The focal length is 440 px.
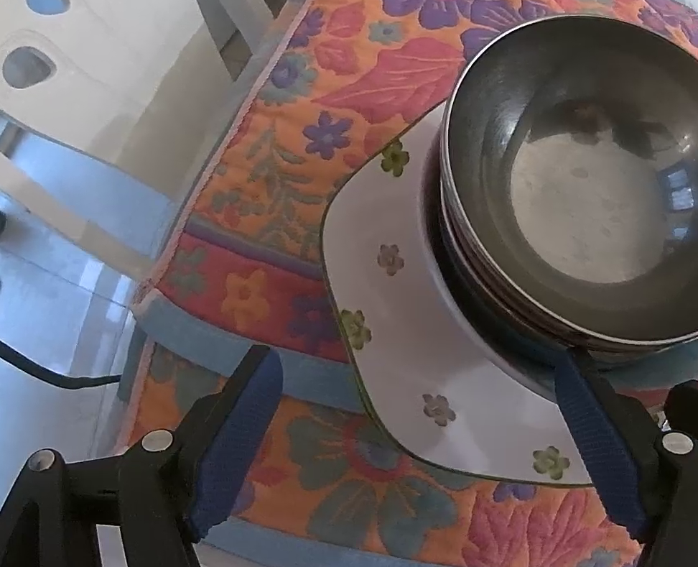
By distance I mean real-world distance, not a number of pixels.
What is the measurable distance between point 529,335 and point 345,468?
12.7 cm

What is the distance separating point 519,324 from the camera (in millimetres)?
115

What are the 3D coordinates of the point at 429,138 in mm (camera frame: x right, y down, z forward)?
(38, -69, 199)

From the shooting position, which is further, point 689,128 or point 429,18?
point 429,18

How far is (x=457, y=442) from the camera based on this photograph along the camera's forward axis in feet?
0.541

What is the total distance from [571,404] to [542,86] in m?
0.108

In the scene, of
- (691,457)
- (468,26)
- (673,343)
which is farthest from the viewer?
(468,26)

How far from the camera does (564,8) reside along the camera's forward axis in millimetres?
289

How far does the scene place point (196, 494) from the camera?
71mm

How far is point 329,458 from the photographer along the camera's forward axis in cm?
20.4

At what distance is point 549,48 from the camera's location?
12.5cm

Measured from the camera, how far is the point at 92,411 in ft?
2.989

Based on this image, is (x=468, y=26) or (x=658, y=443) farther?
(x=468, y=26)

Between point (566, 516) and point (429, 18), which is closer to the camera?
point (566, 516)

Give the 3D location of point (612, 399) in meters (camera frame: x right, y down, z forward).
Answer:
(0.056, 0.027, 0.082)

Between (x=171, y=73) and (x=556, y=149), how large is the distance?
40.9cm

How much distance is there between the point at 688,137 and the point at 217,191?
232 millimetres

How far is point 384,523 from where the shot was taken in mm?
196

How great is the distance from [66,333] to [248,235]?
3.419 ft

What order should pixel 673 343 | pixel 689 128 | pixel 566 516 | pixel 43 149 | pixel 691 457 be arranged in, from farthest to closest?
pixel 43 149
pixel 566 516
pixel 689 128
pixel 673 343
pixel 691 457

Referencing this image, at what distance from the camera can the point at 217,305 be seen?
8.63 inches

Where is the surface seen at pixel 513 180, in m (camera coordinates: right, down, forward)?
(0.056, -0.035, 0.140)

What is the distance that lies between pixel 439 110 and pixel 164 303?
16.9 cm
